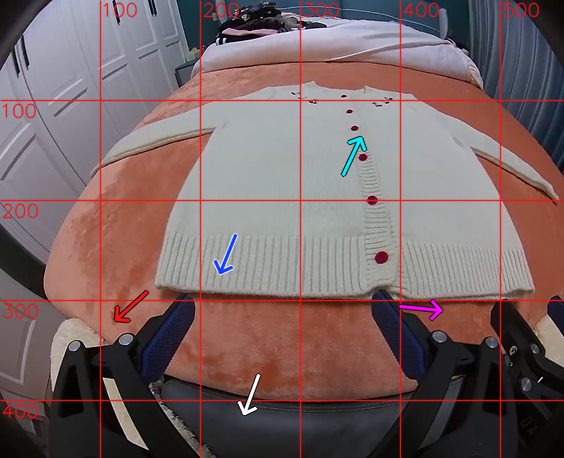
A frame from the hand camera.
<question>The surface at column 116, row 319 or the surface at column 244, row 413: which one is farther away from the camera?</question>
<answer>The more distant is the surface at column 116, row 319.</answer>
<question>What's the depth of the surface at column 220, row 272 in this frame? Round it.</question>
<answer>It's roughly 0.21 metres from the lens.</answer>
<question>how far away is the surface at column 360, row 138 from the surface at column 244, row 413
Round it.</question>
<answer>That's roughly 0.39 metres.</answer>
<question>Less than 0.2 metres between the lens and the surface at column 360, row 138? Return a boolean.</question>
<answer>False</answer>
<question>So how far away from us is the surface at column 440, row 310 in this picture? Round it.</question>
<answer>It's 0.18 metres away.</answer>
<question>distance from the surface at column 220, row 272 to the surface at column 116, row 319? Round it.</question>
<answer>Approximately 0.17 metres.</answer>
